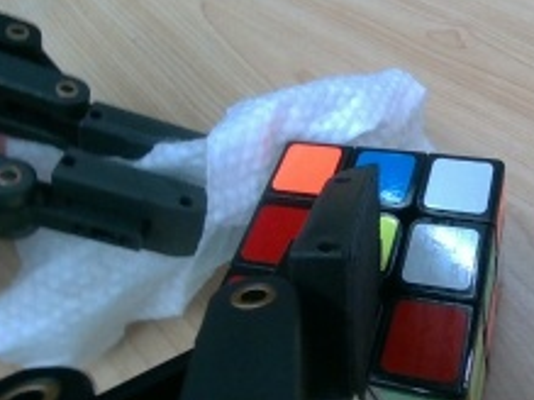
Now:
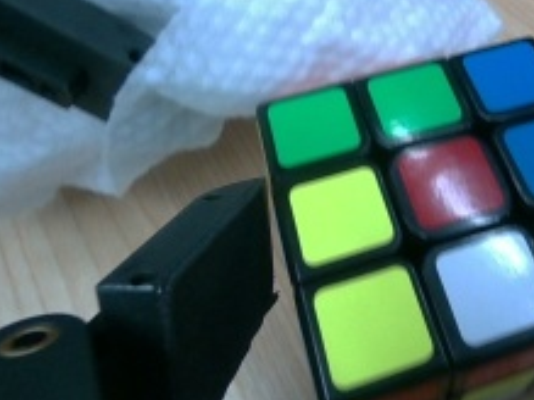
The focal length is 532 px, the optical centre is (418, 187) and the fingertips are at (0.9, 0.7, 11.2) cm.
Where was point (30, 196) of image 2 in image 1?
[107, 335]
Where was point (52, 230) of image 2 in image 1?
[116, 360]
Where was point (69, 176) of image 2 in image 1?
[135, 310]
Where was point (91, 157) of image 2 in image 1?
[151, 288]
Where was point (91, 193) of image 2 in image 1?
[151, 321]
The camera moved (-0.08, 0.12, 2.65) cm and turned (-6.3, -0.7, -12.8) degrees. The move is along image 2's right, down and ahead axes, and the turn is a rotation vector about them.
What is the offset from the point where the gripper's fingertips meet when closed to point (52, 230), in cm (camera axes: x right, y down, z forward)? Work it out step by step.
In image 1: (116, 360)
Lens distortion: small
Corrected for the turn = (116, 360) rotated by (6.3, 0.7, 12.8) degrees = (108, 229)
Shift in x = 108 − 52 = 56 px
Pixels from centre = 108 − 418 = -310 px
Depth = (focal length × move right − pixels from centre × move ahead) / shift = (532 × (-0.08) − (-310) × 2.65) / 56 = (-42.56 − (-821.5)) / 56 = 778.94 / 56 = 13.9 cm
Right of the camera = (x − centre x) × depth / focal length = (52 − 418) × 13.9 / 532 = -9.6 cm
Down from the camera = (y − centre y) × depth / focal length = (230 − 187) × 13.9 / 532 = 1.1 cm
Offset = (right, down, depth) − fingertips = (-9.6, 1.1, 13.9) − (0.9, 0.7, 11.2) = (-10.5, 0.4, 2.7) cm
Between the fingers? no
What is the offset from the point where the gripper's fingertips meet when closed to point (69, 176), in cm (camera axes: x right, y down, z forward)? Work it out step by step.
In image 1: (135, 310)
Lens distortion: small
Corrected for the turn = (135, 310) rotated by (6.3, 0.7, 12.8) degrees = (133, 186)
Shift in x = 133 − 69 = 64 px
Pixels from centre = 133 − 418 = -285 px
Depth = (focal length × move right − pixels from centre × move ahead) / shift = (532 × (-0.08) − (-285) × 2.65) / 64 = (-42.56 − (-755.25)) / 64 = 712.69 / 64 = 11.1 cm
Right of the camera = (x − centre x) × depth / focal length = (69 − 418) × 11.1 / 532 = -7.3 cm
Down from the camera = (y − centre y) × depth / focal length = (176 − 187) × 11.1 / 532 = -0.2 cm
Offset = (right, down, depth) − fingertips = (-7.3, -0.2, 11.1) − (0.9, 0.7, 11.2) = (-8.2, -0.9, -0.1) cm
Between the fingers? no
